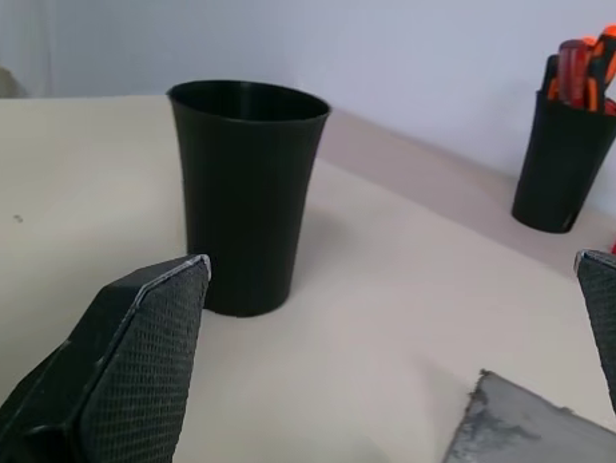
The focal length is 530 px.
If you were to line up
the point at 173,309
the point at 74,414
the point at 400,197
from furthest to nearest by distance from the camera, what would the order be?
the point at 400,197, the point at 173,309, the point at 74,414

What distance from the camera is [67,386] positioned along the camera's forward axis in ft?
0.20

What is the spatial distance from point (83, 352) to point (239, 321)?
22.6 cm

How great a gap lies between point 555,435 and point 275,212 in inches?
6.56

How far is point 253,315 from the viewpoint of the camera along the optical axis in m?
0.29

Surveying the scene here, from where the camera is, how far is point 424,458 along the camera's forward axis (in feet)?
0.70

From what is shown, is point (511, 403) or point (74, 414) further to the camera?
point (511, 403)

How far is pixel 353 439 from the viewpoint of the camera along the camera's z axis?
0.22 m

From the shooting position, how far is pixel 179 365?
0.09 meters

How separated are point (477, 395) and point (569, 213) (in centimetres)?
27.9

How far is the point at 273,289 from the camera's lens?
285mm

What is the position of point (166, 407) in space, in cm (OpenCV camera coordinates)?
(-2.1, 2.7, 8.0)

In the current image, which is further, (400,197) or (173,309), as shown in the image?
(400,197)

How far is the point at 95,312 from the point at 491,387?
230mm

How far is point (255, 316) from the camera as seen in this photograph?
0.29 m

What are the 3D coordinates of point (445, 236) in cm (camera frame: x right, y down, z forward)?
(11.3, 0.4, 42.6)

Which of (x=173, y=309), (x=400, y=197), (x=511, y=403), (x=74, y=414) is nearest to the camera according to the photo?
(x=74, y=414)

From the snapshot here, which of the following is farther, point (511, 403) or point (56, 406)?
point (511, 403)

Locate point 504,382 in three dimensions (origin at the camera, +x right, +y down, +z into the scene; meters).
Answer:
(0.101, 0.077, 0.262)

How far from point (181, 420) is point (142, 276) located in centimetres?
2.4

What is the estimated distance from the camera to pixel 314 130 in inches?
9.69

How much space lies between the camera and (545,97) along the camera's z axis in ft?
1.44

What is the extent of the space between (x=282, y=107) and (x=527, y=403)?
0.665 ft
